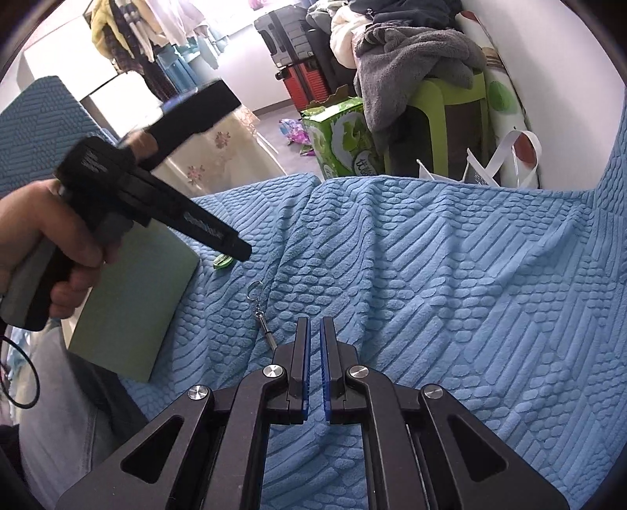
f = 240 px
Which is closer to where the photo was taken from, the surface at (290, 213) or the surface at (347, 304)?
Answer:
the surface at (347, 304)
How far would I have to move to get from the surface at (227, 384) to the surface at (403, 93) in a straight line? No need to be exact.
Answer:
54cm
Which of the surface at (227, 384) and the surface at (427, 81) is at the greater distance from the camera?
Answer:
the surface at (427, 81)
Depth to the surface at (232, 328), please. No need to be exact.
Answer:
21cm
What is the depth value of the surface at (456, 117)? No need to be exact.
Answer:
39cm
